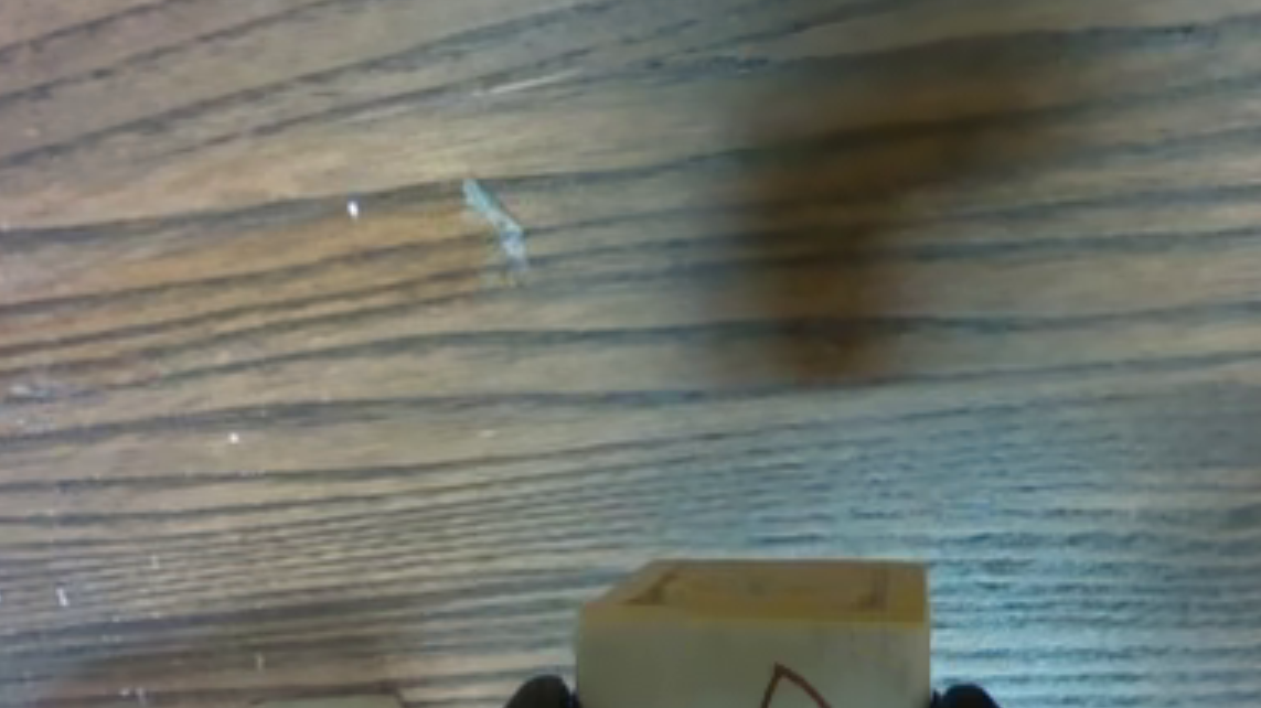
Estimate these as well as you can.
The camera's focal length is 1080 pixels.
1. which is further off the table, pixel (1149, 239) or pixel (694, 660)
Pixel (694, 660).
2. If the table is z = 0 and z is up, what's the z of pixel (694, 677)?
6.9 cm.
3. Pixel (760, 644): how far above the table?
6.7 cm.
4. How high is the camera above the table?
13.9 cm.
